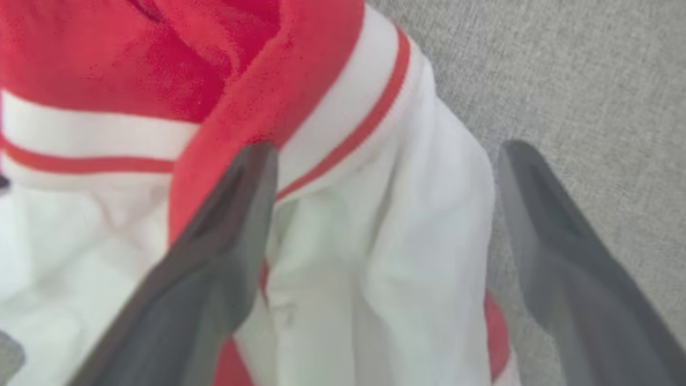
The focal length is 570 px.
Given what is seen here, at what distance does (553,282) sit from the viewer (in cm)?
7.7

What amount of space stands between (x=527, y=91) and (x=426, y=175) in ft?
0.203

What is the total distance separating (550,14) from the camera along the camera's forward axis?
0.163 metres

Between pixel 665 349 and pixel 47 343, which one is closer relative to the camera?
pixel 665 349

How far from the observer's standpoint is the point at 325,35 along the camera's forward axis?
108mm

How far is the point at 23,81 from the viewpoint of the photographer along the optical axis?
105 mm

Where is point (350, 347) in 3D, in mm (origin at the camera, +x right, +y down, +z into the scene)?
(2, 32, 125)

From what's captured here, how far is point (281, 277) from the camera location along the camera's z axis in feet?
0.413

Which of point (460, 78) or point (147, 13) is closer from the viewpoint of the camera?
point (147, 13)

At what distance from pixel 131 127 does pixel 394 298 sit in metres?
0.063

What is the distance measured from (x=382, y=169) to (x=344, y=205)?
0.036 feet

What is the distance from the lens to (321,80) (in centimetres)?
10.9

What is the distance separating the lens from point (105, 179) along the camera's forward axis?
0.119m

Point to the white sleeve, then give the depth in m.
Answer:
(366, 277), 0.122 m

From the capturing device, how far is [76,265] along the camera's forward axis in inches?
5.09

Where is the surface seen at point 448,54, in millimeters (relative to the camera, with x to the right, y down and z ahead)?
(31, -41, 162)

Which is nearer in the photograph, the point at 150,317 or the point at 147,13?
the point at 150,317
